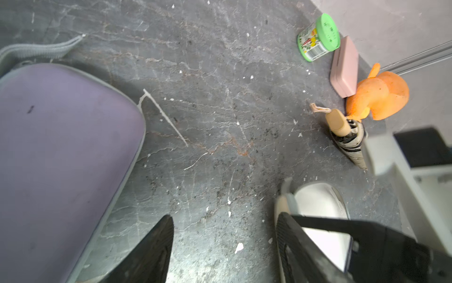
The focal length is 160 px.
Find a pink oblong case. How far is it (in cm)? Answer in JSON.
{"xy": [344, 68], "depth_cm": 37.5}
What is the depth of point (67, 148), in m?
0.095
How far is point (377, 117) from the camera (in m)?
0.444
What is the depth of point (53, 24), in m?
0.132
